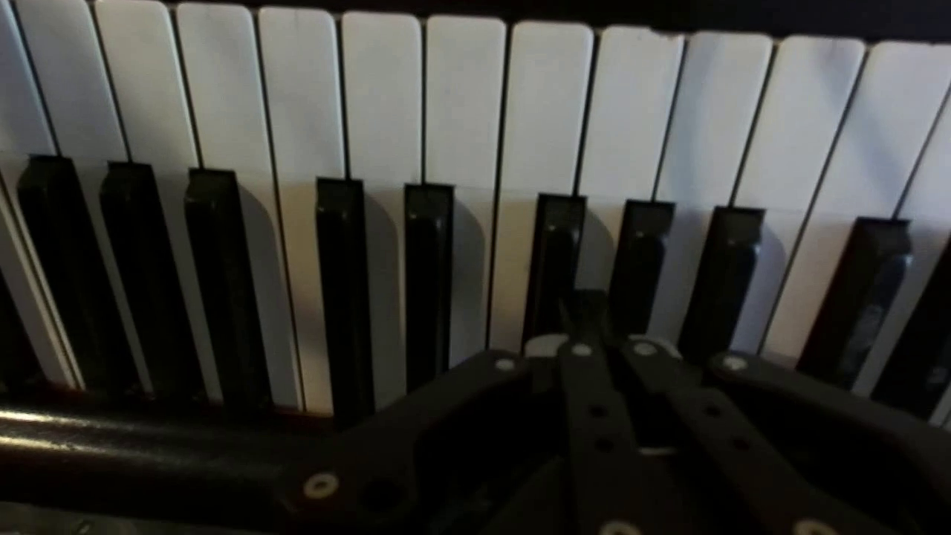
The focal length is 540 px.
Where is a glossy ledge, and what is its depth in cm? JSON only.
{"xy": [134, 445], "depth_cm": 20.1}
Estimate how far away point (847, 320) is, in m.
0.171
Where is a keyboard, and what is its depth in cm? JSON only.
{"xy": [461, 147], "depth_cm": 16.4}
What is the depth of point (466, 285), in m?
0.186
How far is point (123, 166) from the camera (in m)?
0.176
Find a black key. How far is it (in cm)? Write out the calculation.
Position in the image: (556, 244)
Edge pixels: (530, 269), (576, 273)
Size in the image = √((576 - 530)² + (273 - 269)²) = 46 px
Physical size ≈ 1.5 cm
Distance = focal length · physical size / size in the image = 540 · 1.5 / 46 = 17.6 cm
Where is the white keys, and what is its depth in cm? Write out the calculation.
Position in the image: (545, 105)
Edge pixels: (499, 181), (573, 190)
Size in the image = √((573 - 499)² + (190 - 181)²) = 75 px
Physical size ≈ 2.3 cm
Distance = focal length · physical size / size in the image = 540 · 2.3 / 75 = 16.6 cm
